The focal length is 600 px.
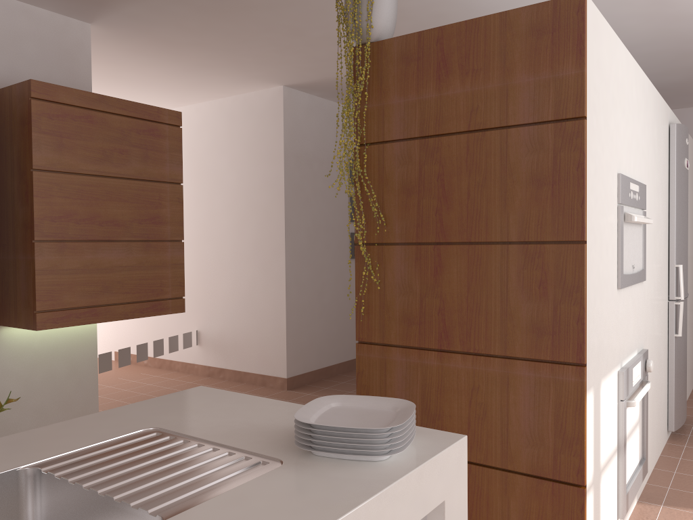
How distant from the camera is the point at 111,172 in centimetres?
320

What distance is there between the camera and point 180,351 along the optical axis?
5710 millimetres

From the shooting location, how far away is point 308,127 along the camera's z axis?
5.17 metres

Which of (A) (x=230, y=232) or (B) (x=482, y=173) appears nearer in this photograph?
(B) (x=482, y=173)

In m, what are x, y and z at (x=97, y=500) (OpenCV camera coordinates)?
(-0.42, 0.40, 1.00)

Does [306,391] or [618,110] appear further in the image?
[306,391]

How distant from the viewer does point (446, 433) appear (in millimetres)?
1271

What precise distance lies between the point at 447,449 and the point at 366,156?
1.41 meters

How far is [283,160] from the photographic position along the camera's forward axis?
4911 mm

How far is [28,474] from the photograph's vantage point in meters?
1.11

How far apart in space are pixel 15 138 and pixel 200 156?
2.57 m

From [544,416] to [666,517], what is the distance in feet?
3.59

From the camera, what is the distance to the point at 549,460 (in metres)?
2.02

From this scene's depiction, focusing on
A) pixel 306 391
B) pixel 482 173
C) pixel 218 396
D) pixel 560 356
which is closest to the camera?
pixel 218 396

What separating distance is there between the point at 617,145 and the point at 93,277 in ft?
8.39

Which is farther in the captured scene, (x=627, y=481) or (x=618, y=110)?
(x=627, y=481)

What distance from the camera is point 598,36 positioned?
6.79 feet

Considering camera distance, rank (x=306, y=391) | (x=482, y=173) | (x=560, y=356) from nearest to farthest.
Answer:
(x=560, y=356)
(x=482, y=173)
(x=306, y=391)

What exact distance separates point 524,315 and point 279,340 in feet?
10.5

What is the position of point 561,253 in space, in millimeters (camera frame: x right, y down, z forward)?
(710, -21, 1982)

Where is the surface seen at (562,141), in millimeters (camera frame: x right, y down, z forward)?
(709, -390, 1969)

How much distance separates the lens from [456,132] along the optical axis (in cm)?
219

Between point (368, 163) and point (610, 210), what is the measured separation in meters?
0.93
